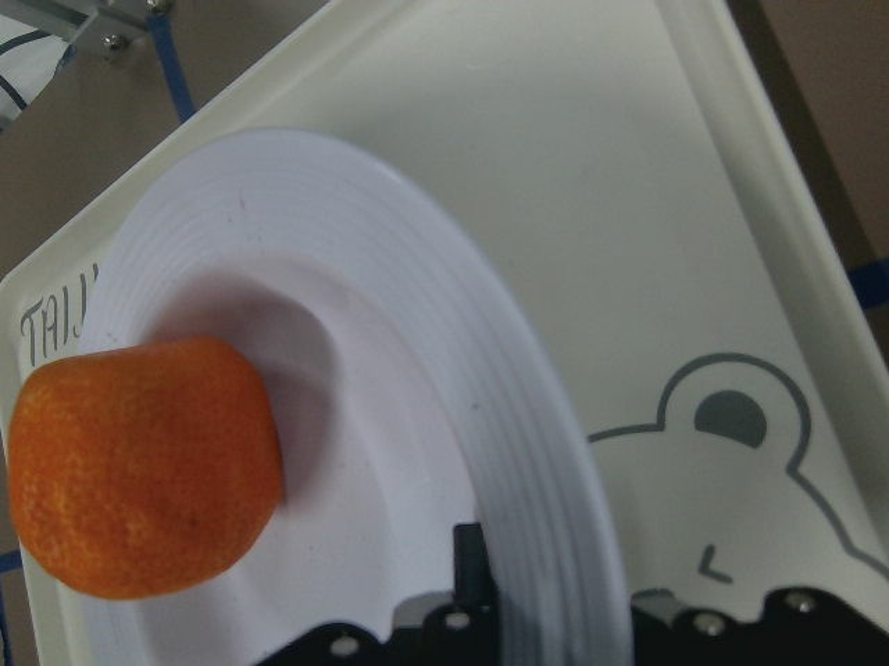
- How far does the arm still need to advance before the fingertips are even with the plate at (424,416) (centimetres)?
- approx. 1.4 cm
- Gripper-to-orange at (146,482) alignment offset, please. (in centimetres)
- left: 8.3 cm and up: 2.3 cm
- Sideways distance, fingertips to the plate at (424,416) (centimetres)?
- left: 1.8 cm
- Looking through the gripper camera, what's the vertical distance between the gripper's aim line and the plate at (424,416) (centimetres)?
- up: 3.4 cm
